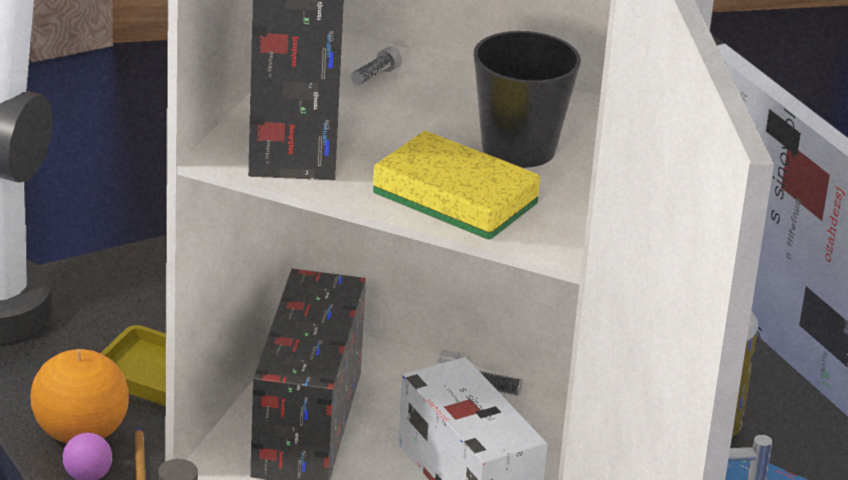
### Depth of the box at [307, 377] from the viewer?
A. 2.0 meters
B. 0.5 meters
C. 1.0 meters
A

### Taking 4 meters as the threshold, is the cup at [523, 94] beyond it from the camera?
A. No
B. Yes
A

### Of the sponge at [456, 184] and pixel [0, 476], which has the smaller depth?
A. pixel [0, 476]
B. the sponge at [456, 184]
B

